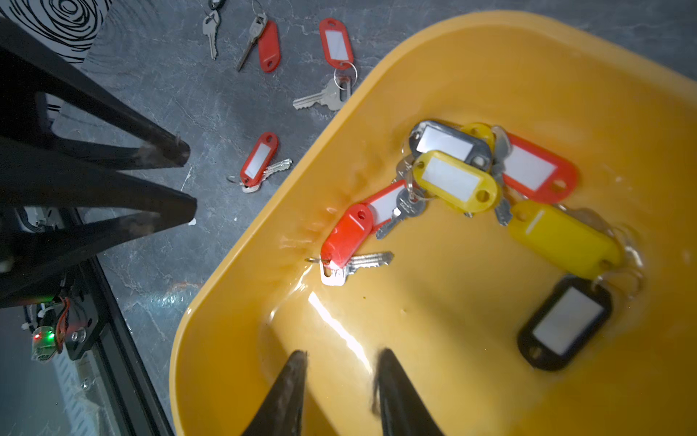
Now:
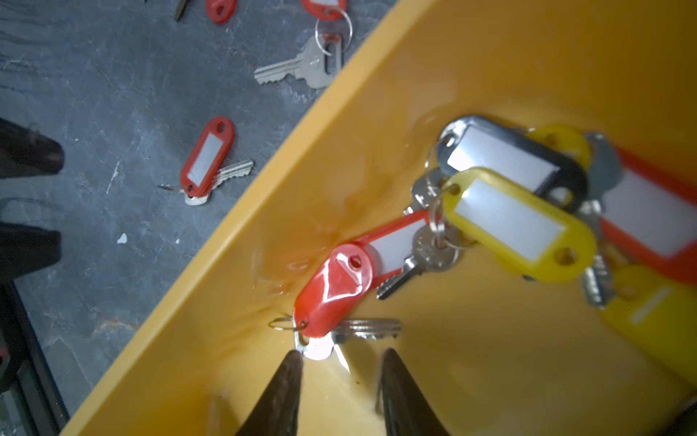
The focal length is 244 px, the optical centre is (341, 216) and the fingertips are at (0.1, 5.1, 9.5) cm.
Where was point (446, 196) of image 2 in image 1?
[415, 169]
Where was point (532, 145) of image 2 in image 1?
[463, 134]
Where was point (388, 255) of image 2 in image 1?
[382, 210]
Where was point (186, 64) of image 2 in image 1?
[244, 98]
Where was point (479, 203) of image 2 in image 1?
[434, 171]
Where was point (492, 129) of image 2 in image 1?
[440, 127]
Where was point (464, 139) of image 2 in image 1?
[424, 134]
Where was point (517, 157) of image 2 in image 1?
[454, 142]
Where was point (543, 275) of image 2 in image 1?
[472, 209]
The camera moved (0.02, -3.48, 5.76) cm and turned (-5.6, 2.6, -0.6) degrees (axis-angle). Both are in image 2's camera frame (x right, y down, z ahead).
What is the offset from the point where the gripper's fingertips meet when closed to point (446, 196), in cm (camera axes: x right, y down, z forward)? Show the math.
In image 1: (415, 169)
Lens distortion: small
Without the rotation = (415, 169) rotated by (5.6, -2.6, 0.6) degrees = (405, 145)
Shift in y = 145 − 196 = -51 px
Pixels from centre = 145 − 216 = -71 px
Depth = (focal length × move down − pixels from centre × move ahead) ÷ shift = (244 × (-3.48) − (-71) × 5.76) ÷ (-51) = (-849.12 − (-408.96)) ÷ (-51) = -440.16 ÷ (-51) = 8.6 cm
Right of the camera = (x − centre x) × depth ÷ focal length = (446 − 341) × 8.6 ÷ 244 = 3.7 cm
Down from the camera = (y − centre y) × depth ÷ focal length = (196 − 216) × 8.6 ÷ 244 = -0.7 cm
From the fingertips = (right, down, depth) − fingertips = (3.7, -0.7, 8.6) − (0.1, 5.1, 9.5) = (3.6, -5.8, -0.9) cm
Would the fingertips close on that exact spot? no
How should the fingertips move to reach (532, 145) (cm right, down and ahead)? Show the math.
In image 1: (463, 134)
Lens distortion: small
Without the rotation = (463, 134) rotated by (5.6, -2.6, 0.6) degrees = (455, 110)
Shift in x = 455 − 532 = -77 px
Pixels from centre = 455 − 341 = 114 px
Depth = (focal length × move right − pixels from centre × move ahead) ÷ shift = (244 × 0.02 − 114 × 5.76) ÷ (-77) = (4.88 − 656.64) ÷ (-77) = -651.76 ÷ (-77) = 8.5 cm
Right of the camera ≈ 6.7 cm
Down from the camera ≈ -2.3 cm
From the fingertips = (right, down, depth) − fingertips = (6.7, -2.3, 8.5) − (0.1, 5.1, 9.5) = (6.6, -7.4, -1.0) cm
Would the fingertips close on that exact spot? no
